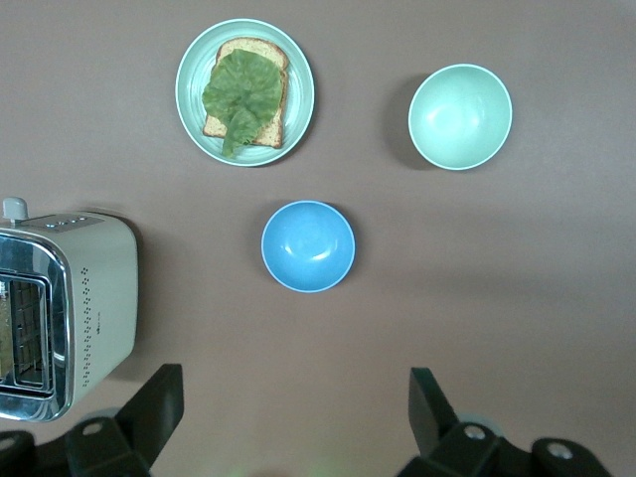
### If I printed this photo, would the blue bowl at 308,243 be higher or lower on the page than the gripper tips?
Higher.

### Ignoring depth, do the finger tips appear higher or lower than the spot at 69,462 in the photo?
Higher.

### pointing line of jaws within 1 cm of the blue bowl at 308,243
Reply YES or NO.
NO.

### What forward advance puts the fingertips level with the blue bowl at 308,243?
16.9 in.

